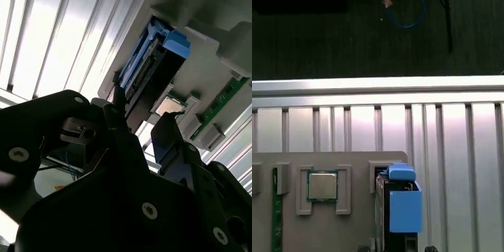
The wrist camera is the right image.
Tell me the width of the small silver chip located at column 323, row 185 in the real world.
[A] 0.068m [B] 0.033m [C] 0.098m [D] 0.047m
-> B
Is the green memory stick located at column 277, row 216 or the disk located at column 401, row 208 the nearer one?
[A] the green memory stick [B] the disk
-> B
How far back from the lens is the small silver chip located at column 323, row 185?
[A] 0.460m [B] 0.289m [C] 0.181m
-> B
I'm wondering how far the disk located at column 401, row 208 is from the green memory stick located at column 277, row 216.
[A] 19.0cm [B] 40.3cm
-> A
